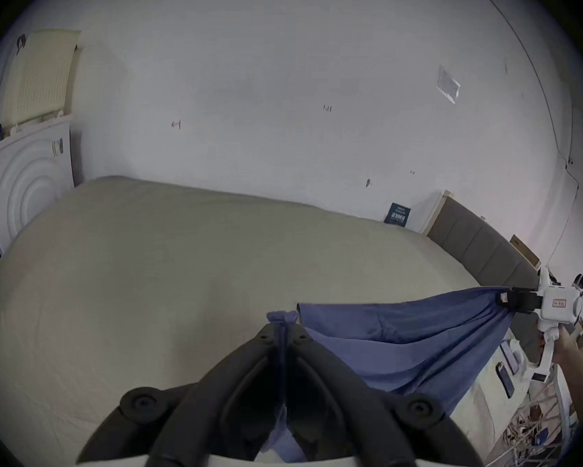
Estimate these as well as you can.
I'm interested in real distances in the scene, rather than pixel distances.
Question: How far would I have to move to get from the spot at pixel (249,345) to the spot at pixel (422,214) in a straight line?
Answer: 140.3 cm

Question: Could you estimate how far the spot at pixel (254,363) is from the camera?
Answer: 6.9 cm

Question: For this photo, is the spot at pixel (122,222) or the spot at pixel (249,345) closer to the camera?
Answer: the spot at pixel (249,345)

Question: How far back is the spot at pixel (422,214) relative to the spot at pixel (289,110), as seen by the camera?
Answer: 39.3 cm

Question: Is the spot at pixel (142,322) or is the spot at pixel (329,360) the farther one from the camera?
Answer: the spot at pixel (142,322)

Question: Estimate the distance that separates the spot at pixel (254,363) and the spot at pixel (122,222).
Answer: 63.6 cm

